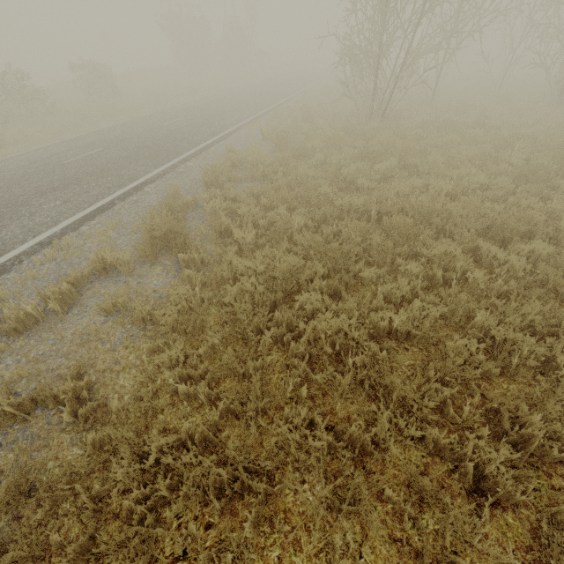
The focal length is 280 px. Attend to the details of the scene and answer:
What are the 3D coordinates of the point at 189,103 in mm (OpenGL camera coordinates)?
(-6404, 12409, -19609)

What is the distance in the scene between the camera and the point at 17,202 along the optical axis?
736 cm

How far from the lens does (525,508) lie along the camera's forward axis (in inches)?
102

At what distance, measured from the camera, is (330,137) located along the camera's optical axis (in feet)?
35.4

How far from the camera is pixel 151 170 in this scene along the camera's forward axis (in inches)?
360

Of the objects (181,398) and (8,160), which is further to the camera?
(8,160)

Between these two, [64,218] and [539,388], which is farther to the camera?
[64,218]

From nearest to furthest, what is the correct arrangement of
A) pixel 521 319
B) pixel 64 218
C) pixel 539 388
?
pixel 539 388 → pixel 521 319 → pixel 64 218

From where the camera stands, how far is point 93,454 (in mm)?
3025

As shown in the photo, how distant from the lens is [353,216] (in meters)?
6.46

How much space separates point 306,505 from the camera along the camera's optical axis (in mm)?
2664

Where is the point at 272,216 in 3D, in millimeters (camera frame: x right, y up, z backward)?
(-209, 1481, -6363)

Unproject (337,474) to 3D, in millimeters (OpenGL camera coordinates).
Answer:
(564, -1940, -2842)

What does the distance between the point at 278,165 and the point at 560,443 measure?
27.6ft

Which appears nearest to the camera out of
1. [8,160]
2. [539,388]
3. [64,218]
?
[539,388]

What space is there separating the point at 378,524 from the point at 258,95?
80.3ft

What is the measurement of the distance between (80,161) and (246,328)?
1004 centimetres

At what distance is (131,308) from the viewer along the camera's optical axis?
4.55 m

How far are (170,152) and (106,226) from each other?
5307mm

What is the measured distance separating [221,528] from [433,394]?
2.51 metres

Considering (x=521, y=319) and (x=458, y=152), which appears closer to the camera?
(x=521, y=319)

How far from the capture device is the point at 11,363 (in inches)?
150

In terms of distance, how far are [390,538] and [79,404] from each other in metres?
3.61
